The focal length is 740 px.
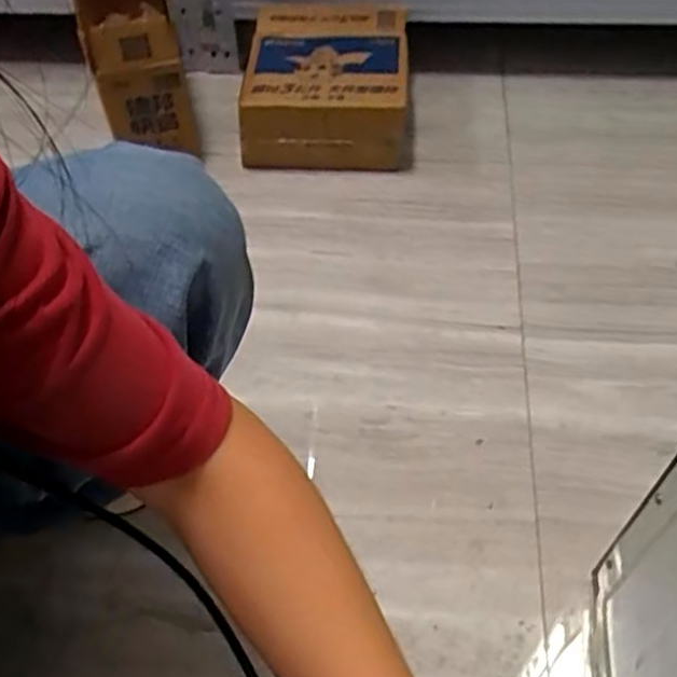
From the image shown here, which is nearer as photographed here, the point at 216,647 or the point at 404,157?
the point at 216,647

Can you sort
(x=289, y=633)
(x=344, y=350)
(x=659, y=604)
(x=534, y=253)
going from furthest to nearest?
(x=534, y=253) > (x=344, y=350) > (x=659, y=604) > (x=289, y=633)

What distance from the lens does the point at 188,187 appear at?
37.3cm

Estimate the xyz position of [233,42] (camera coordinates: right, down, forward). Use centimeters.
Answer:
(-15.0, -42.2, 104.2)

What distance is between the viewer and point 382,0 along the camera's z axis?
3.264 feet

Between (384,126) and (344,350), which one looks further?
(384,126)

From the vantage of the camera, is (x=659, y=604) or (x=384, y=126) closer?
(x=659, y=604)

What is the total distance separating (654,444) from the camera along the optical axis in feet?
2.24

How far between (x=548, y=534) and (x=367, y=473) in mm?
166

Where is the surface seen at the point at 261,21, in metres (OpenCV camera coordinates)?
(-0.104, -0.428, 0.987)

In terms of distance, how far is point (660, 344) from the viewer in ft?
2.48

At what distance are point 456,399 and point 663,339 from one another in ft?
0.74

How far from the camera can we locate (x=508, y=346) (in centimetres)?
76.4

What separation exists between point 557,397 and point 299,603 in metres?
0.47

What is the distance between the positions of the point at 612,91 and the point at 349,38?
378mm

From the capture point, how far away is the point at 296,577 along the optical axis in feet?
1.04

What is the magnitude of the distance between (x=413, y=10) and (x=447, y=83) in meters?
0.11

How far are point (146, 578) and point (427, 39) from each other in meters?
0.79

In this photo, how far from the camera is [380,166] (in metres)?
0.92

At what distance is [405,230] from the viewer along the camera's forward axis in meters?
0.88

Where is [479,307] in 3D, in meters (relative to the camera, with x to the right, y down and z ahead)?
(0.151, -0.033, 0.792)

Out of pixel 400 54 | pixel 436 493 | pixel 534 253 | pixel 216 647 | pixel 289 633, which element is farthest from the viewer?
pixel 400 54

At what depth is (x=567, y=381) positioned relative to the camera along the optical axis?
737 millimetres
